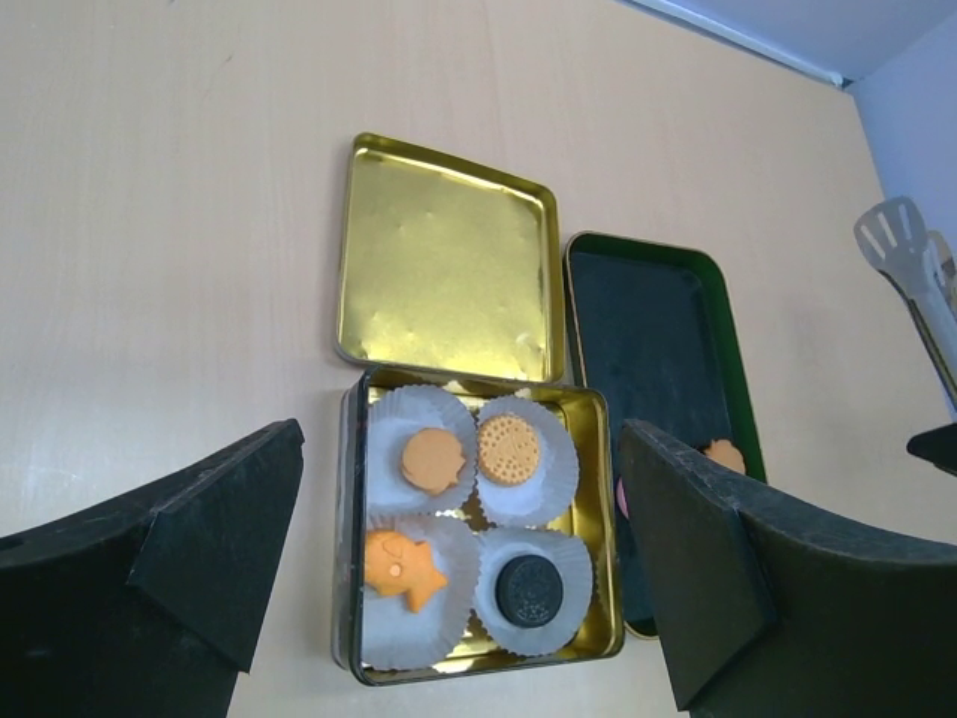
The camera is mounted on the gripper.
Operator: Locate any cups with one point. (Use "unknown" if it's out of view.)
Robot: (386, 437)
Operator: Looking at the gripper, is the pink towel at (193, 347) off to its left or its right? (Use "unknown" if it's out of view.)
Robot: unknown
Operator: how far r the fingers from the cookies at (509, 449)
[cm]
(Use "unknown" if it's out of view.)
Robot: I'd put it at 25.6 cm.
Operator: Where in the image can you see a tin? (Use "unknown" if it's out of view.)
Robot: (601, 494)
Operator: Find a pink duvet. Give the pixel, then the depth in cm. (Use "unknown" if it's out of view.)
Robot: unknown
